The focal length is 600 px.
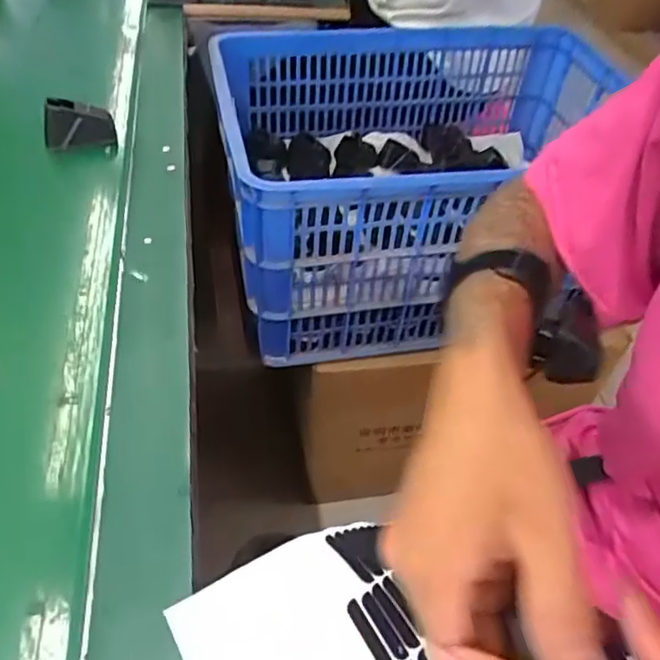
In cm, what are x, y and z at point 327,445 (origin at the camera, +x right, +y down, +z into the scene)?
(-0.3, 18.6, 96.0)

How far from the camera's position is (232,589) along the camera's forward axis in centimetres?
30.8

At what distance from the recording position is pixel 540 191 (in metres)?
0.401

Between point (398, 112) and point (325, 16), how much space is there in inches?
7.52

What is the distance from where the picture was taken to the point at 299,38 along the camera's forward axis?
879 mm

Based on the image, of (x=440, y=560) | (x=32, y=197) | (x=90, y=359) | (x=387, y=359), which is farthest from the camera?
(x=32, y=197)

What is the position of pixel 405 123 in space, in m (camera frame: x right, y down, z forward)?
(0.124, -0.341, 0.991)

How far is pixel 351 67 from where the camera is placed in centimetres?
91.0

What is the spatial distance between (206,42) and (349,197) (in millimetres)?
380

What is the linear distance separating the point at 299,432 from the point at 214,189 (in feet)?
1.542

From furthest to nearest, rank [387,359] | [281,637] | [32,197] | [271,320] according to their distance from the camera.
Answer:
1. [32,197]
2. [387,359]
3. [271,320]
4. [281,637]

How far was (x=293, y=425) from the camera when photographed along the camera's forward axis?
110.0 cm

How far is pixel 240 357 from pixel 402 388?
0.523 metres

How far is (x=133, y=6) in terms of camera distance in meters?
1.282

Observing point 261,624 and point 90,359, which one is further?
point 90,359

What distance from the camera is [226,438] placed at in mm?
1049

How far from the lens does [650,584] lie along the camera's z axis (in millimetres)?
411

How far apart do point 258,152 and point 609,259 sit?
665 millimetres

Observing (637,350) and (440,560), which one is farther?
(637,350)

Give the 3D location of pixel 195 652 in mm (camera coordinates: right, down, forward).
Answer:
(-64, 155, 288)

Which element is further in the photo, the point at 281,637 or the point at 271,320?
the point at 271,320

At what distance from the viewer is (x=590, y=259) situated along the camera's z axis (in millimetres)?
364
